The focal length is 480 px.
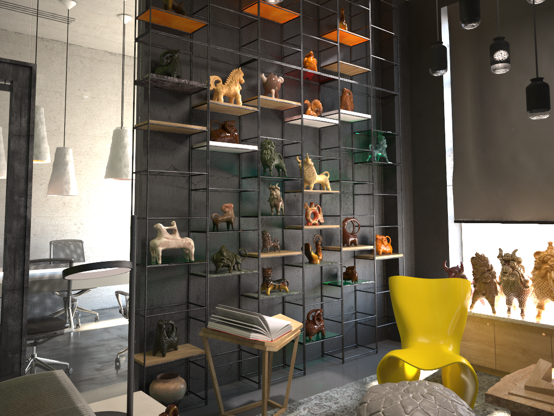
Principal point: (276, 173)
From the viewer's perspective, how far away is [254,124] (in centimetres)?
435

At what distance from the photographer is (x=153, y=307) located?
361cm

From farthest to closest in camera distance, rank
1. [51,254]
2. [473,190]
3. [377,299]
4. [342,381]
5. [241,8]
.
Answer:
[377,299] → [473,190] → [241,8] → [342,381] → [51,254]

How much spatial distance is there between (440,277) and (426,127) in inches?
65.9

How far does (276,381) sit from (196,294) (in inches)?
40.8

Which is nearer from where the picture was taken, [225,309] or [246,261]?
[225,309]

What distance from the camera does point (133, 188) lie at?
3.65m

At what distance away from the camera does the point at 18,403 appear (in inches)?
47.5

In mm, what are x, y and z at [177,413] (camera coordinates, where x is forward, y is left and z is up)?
(1250, 261, -627)

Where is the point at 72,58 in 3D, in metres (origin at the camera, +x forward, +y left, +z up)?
(3.42, 1.46, 0.82)

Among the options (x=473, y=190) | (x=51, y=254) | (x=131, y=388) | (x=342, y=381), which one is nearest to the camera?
(x=131, y=388)

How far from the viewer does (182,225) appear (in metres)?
3.82

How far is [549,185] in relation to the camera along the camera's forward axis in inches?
174

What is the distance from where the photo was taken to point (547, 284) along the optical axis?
3.76m

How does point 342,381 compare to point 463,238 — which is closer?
point 342,381

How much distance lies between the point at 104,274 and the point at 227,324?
196 centimetres

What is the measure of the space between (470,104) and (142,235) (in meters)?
3.60

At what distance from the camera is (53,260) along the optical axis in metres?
3.25

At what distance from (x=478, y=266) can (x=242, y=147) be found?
2.33 metres

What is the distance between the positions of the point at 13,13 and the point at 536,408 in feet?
13.3

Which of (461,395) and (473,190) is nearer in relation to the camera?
(461,395)

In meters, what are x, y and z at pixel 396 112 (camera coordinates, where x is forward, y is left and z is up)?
(5.44, -1.36, 0.69)

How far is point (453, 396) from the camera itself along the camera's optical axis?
2.81 meters
